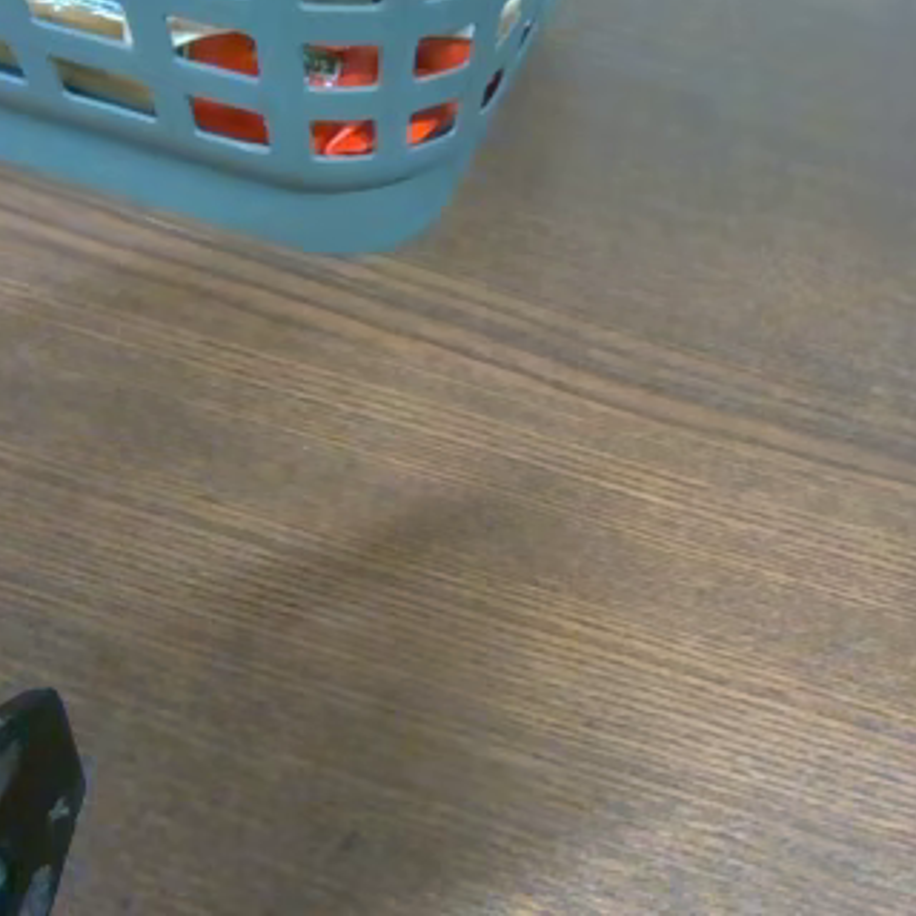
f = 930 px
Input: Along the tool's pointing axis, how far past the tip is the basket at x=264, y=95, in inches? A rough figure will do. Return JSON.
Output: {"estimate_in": 6}
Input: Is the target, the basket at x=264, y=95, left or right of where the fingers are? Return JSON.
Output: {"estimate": "left"}
